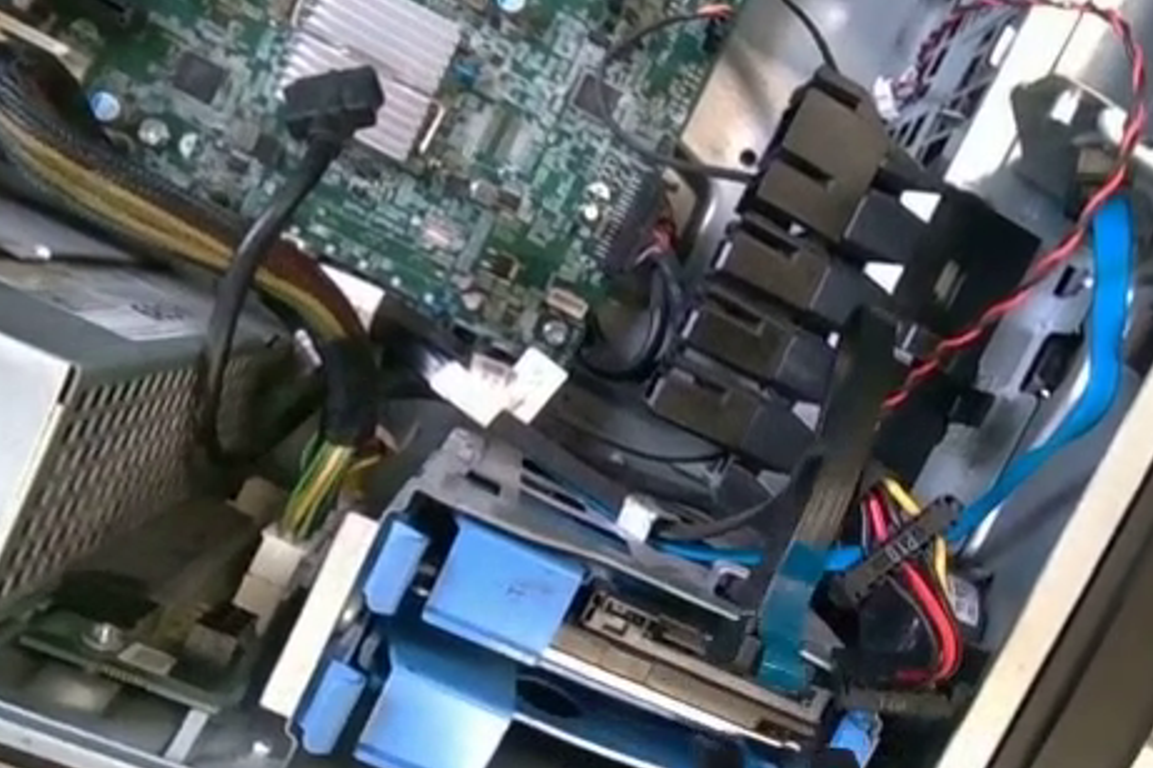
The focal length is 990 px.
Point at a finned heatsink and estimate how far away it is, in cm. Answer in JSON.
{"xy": [366, 38], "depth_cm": 29.3}
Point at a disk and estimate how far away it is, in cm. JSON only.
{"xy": [684, 669], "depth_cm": 21.8}
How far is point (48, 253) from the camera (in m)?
0.236
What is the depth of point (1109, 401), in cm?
20.7
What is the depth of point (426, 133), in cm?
30.7
